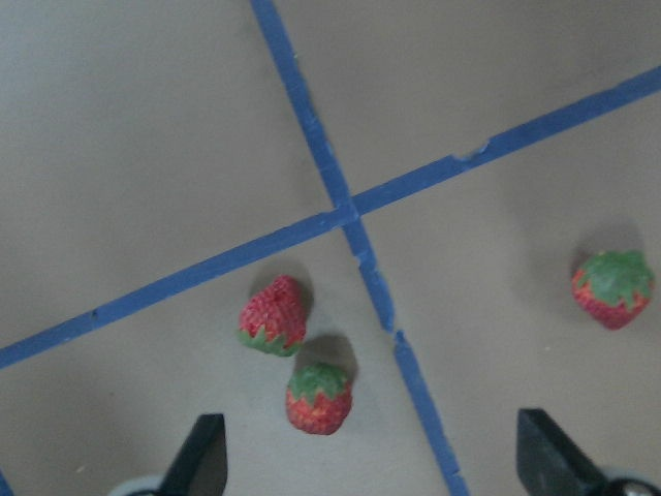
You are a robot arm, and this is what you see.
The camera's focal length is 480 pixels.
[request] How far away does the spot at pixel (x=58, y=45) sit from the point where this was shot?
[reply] 217 millimeters.
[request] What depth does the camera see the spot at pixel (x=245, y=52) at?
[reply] 212 millimeters.
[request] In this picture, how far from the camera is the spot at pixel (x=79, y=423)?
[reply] 254 millimeters.
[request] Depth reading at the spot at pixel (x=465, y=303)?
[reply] 228 millimeters.
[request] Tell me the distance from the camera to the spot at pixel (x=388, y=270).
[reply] 227 millimeters.
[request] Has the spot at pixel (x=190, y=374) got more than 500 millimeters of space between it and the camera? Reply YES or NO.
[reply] NO.
